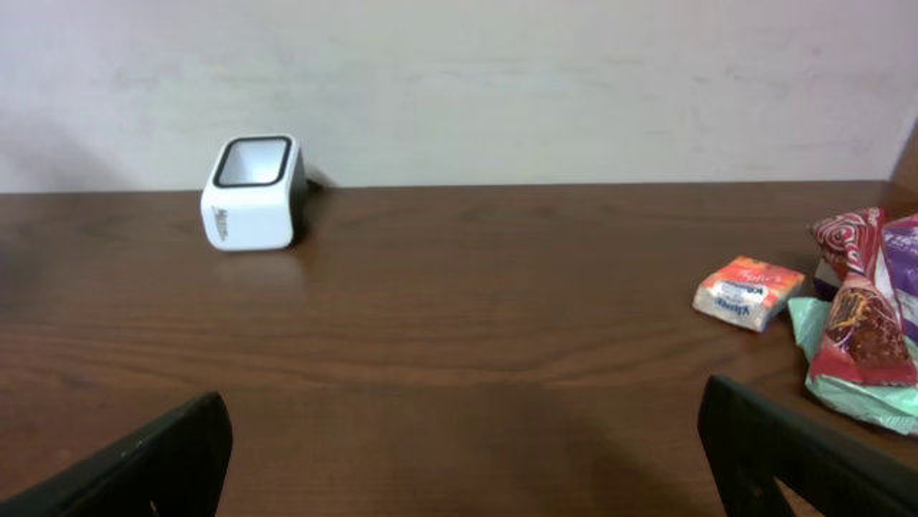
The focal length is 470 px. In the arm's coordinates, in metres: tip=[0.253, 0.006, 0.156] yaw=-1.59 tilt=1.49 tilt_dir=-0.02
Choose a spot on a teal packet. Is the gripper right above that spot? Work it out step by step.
Teal packet: pixel (878, 404)
Where the gripper would land: below the image
Gap right in the image ~ 0.244 m
Gap up in the image ~ 0.128 m
Image right, in the arm's axes = (cos(yaw), sin(yaw)) = (cos(-1.59), sin(-1.59)) = (-0.019, -1.000)
Image up, in the arm's axes = (-sin(yaw), cos(yaw)) = (1.000, -0.019)
Move = gap right * image right + gap up * image up = 0.244 * (-0.019, -1.000) + 0.128 * (1.000, -0.019) = (0.123, -0.246) m
Goal = tip + move = (0.253, 0.006) + (0.123, -0.246) = (0.376, -0.240) m
Length of the move = sqrt(0.123**2 + (-0.246)**2) = 0.275 m
Lined up (within 0.02 m)? 0.275 >= 0.02, so no
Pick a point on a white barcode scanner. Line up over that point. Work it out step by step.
White barcode scanner: pixel (253, 198)
Where the gripper would land: below the image
Gap right in the image ~ -0.200 m
Gap up in the image ~ 0.354 m
Image right, in the arm's axes = (cos(yaw), sin(yaw)) = (cos(-1.59), sin(-1.59)) = (-0.019, -1.000)
Image up, in the arm's axes = (-sin(yaw), cos(yaw)) = (1.000, -0.019)
Move = gap right * image right + gap up * image up = -0.200 * (-0.019, -1.000) + 0.354 * (1.000, -0.019) = (0.358, 0.193) m
Goal = tip + move = (0.253, 0.006) + (0.358, 0.193) = (0.611, 0.199) m
Length of the move = sqrt(0.358**2 + 0.193**2) = 0.407 m
Lined up before moving (within 0.02 m)? 0.407 >= 0.02, so no
